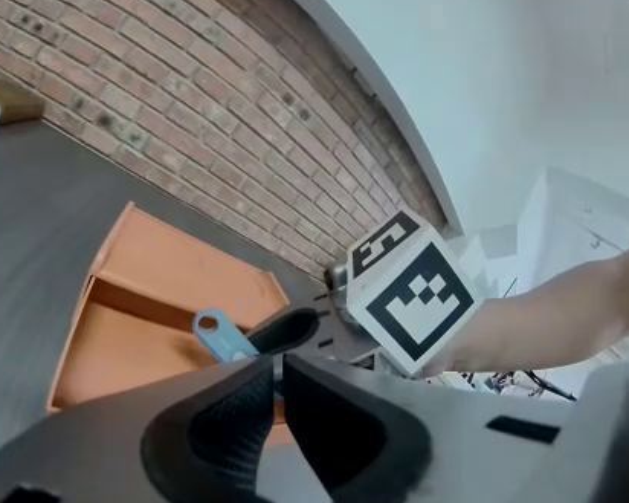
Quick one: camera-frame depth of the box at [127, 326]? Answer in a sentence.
It's roughly 6.8 in from the lens.

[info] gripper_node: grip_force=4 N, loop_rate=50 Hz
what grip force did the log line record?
the grip force was 4 N.

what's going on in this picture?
black gripper fingers are near a light blue piece with a hole in its end and an open orange box, while someone's arm reaches in behind a white cube with black and white square markers.

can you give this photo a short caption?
a gripper reaches toward a light blue object by an open orange box.

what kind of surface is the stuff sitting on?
it's on a smooth grey surface next to a brick wall.

